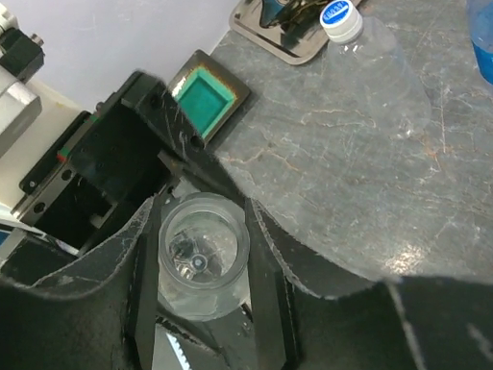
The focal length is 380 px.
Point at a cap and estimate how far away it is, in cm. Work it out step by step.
Position in the image: (341, 19)
Edges: (330, 4), (353, 38)
Size in pixels = sqrt((353 - 330)**2 + (38 - 4)**2) = 41 px
Real size ~ 3.6 cm
Distance = focal length * real size / size in pixels = 380 * 3.6 / 41 = 33.4 cm
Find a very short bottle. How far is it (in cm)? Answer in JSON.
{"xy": [367, 58], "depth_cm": 34.1}
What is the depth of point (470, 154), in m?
0.403
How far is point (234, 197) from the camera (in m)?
0.208
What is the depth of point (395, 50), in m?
0.346
